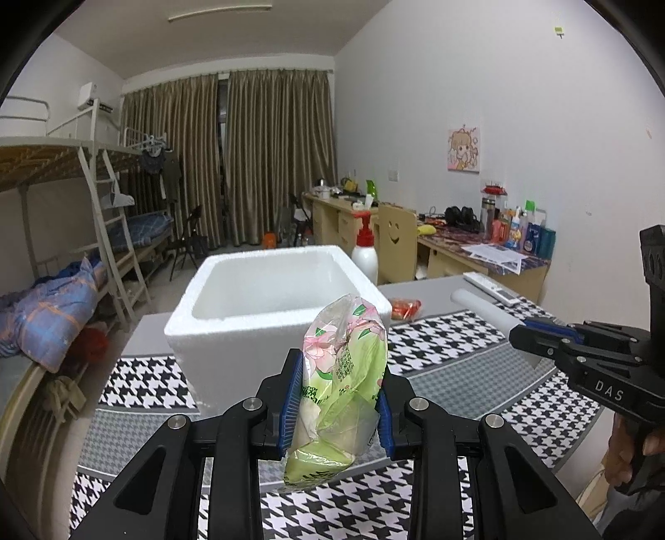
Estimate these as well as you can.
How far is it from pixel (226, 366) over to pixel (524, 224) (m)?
1.38
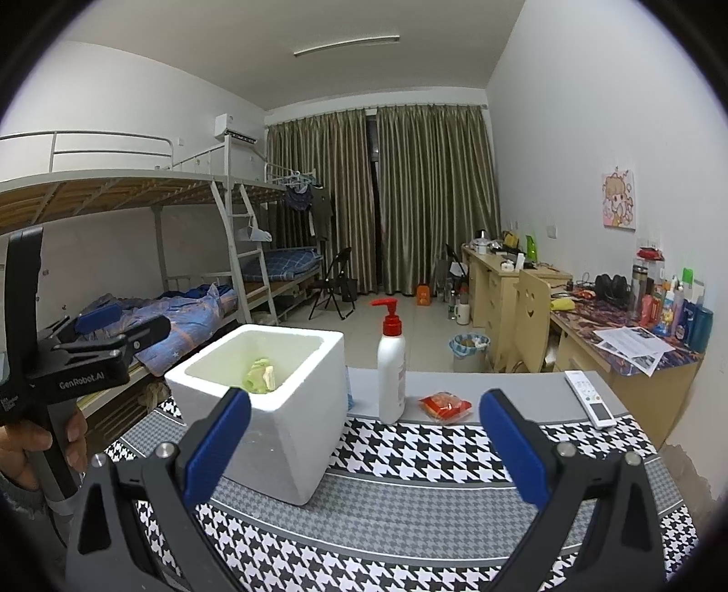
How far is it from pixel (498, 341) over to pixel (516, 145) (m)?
2.16
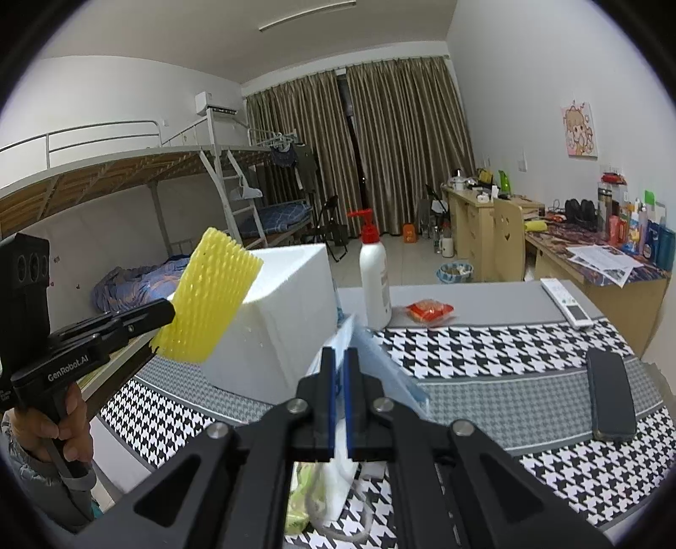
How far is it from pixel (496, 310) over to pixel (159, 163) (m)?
2.27
